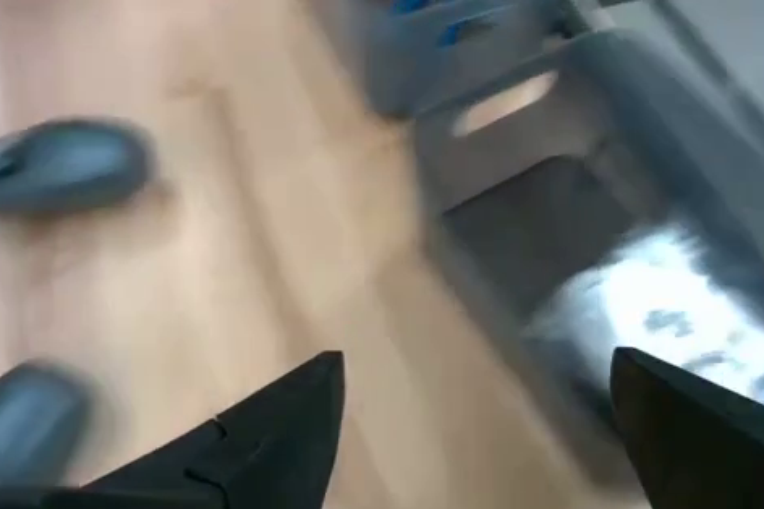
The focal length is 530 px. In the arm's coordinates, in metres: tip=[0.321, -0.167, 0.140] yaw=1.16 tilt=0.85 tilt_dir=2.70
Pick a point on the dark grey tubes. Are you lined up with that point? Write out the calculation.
Dark grey tubes: at (38, 166)
Spot straight below the gripper: (451, 483)
Offset right in the picture ≈ -0.204 m
Offset up in the picture ≈ 0.136 m
Picture right, in the arm's axes = (cos(yaw), sin(yaw)) = (cos(1.16), sin(1.16)) = (0.399, 0.917)
Picture up, in the arm's axes = (-sin(yaw), cos(yaw)) = (-0.917, 0.399)
Move = offset right × picture right + offset up × picture up = -0.204 × (0.399, 0.917) + 0.136 × (-0.917, 0.399) = (-0.206, -0.133) m
Goal = tip + move = (0.321, -0.167) + (-0.206, -0.133) = (0.115, -0.300) m
Distance to move = √((-0.206)² + (-0.133)²) = 0.245 m
Lined up (within 0.02 m)? 0.245 ≥ 0.02, so no
